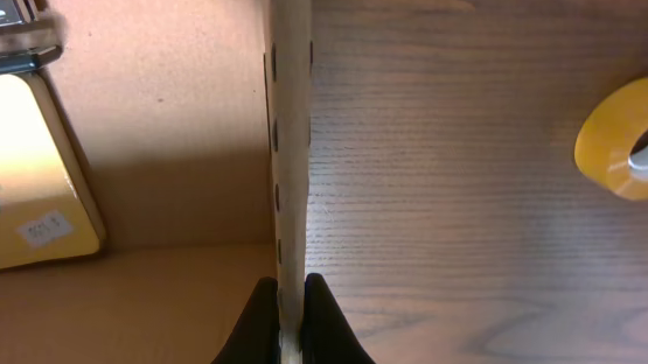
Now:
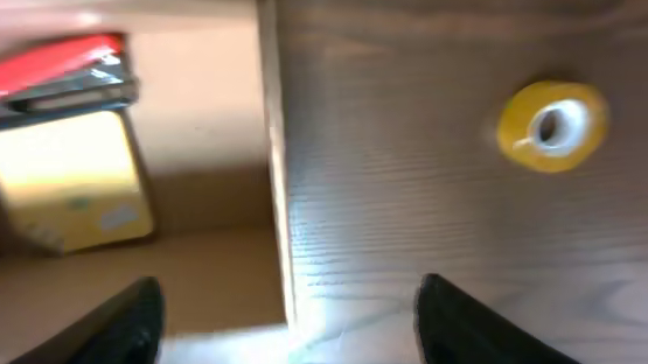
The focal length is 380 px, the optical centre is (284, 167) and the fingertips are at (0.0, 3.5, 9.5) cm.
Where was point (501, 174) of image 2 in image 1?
[563, 189]
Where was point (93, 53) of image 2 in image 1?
out of view
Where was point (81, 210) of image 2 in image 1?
out of view
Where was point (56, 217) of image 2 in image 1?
out of view
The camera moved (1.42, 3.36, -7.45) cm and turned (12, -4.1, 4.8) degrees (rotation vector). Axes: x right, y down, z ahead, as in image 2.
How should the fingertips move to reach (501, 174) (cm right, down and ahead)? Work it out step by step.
Same point in image 1: (563, 189)
Lens distortion: small
Corrected for the turn = (563, 189) rotated by (-12, 4.1, -4.8) degrees = (621, 248)
Parallax in x = 621 − 501 = 120 px
Pixels from centre = 621 − 284 = 337 px
Depth = (focal length × move right − pixels from centre × move ahead) / parallax = (380 × 1.42 − 337 × (-7.45)) / 120 = (539.6 − (-2510.65)) / 120 = 3050.25 / 120 = 25.4 cm
Right of the camera = (x − centre x) × depth / focal length = (501 − 284) × 25.4 / 380 = 14.5 cm
Down from the camera = (y − centre y) × depth / focal length = (174 − 167) × 25.4 / 380 = 0.5 cm
Offset = (right, down, depth) − fingertips = (14.5, 0.5, 25.4) − (0.0, 3.5, 9.5) = (14.5, -3.0, 15.9) cm
Between the fingers? no
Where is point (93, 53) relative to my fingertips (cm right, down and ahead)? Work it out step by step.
Same point in image 1: out of view, so can't triangulate
Depth by eye ≈ 19.8 cm
Right of the camera = (x − centre x) × depth / focal length = (93 − 284) × 19.8 / 380 = -10.0 cm
Down from the camera = (y − centre y) × depth / focal length = (53 − 167) × 19.8 / 380 = -5.9 cm
Offset = (right, down, depth) − fingertips = (-10.0, -5.9, 19.8) − (0.0, 3.5, 9.5) = (-10.0, -9.4, 10.3) cm
Between the fingers? no
